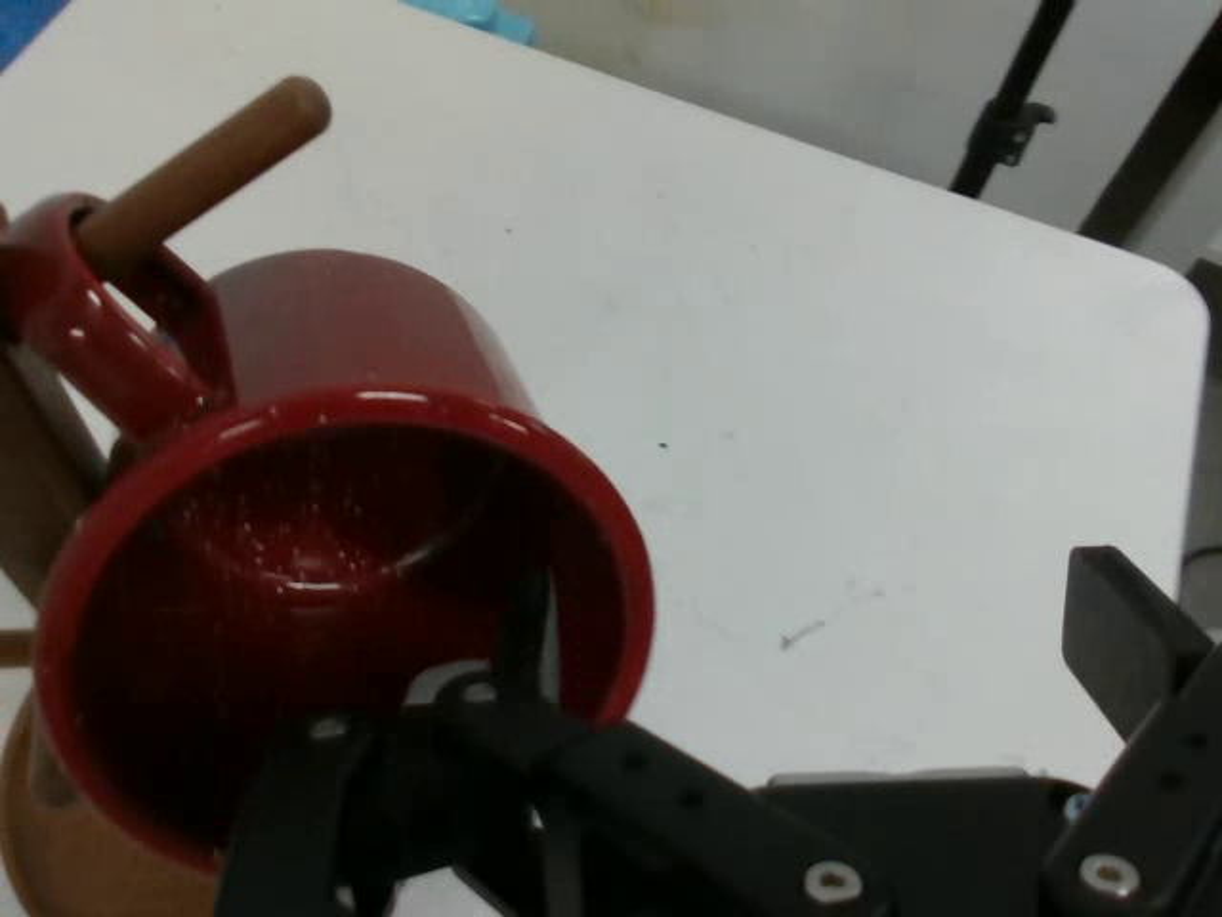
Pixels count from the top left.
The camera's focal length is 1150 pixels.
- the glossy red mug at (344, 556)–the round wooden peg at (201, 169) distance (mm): 112
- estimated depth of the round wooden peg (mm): 176
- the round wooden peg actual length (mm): 46
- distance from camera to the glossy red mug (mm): 265
